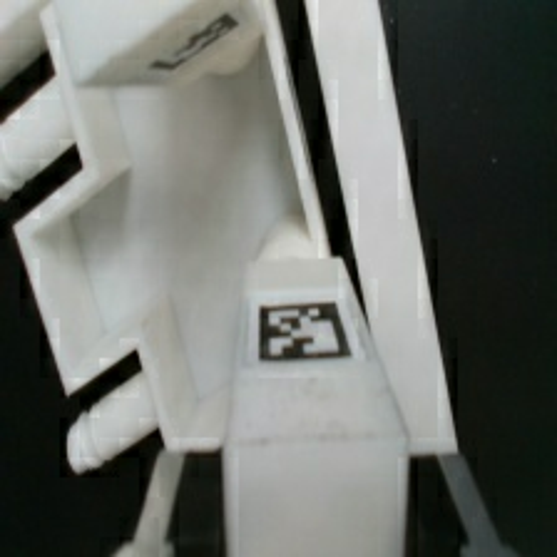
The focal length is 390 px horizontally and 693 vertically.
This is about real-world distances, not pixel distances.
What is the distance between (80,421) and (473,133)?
0.167 meters

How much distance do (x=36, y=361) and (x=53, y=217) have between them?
5.6 centimetres

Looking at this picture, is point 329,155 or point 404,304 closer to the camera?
point 404,304

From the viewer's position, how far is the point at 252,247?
0.158 m

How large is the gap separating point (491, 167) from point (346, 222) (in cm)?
5.5

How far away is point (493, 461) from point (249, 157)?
0.404 ft

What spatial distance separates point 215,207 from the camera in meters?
0.157

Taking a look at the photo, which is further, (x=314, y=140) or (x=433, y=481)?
(x=314, y=140)

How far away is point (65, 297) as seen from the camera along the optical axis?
15.1cm

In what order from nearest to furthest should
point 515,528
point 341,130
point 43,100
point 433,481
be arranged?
point 433,481 → point 341,130 → point 43,100 → point 515,528

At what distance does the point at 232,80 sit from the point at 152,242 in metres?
0.050

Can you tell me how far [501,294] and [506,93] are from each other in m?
0.043

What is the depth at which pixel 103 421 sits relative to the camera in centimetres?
15.7

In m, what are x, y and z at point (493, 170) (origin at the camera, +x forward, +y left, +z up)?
(0.149, -0.079, 0.022)

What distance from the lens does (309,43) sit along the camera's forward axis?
0.479 feet

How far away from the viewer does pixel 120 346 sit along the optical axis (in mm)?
142

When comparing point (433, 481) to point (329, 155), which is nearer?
point (433, 481)

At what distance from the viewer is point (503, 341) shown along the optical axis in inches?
6.20

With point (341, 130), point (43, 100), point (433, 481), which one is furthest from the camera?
point (43, 100)

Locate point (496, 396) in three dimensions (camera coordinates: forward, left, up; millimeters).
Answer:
(161, -87, -28)

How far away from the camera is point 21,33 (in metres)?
0.134

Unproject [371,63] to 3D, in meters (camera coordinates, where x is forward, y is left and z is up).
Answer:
(0.119, -0.027, 0.036)

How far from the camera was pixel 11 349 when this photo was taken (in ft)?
0.573
